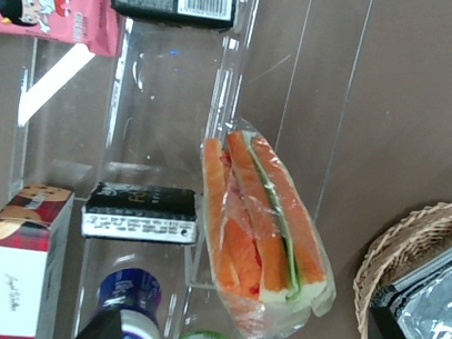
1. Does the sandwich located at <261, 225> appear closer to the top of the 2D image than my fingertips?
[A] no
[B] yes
[B]
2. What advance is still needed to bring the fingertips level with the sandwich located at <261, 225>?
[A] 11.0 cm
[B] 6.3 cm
[B]
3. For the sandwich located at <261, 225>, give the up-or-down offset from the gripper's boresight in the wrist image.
up 1.5 cm
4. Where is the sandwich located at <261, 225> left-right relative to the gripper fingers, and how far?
right 0.2 cm
